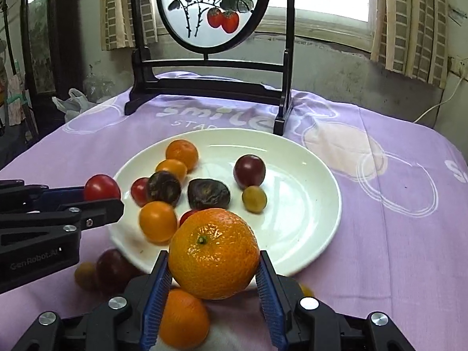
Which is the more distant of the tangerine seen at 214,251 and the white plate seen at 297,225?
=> white plate
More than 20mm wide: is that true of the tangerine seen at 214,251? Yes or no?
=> yes
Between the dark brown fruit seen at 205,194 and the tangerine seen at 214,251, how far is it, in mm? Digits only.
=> 152
